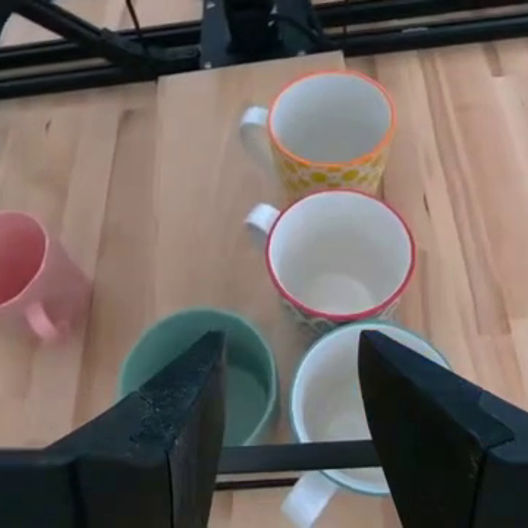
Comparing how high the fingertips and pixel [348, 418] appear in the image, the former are higher.
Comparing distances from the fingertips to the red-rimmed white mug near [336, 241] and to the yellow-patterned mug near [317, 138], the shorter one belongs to the red-rimmed white mug.
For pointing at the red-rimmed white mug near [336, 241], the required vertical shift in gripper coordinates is down.
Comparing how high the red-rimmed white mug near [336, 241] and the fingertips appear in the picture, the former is higher.
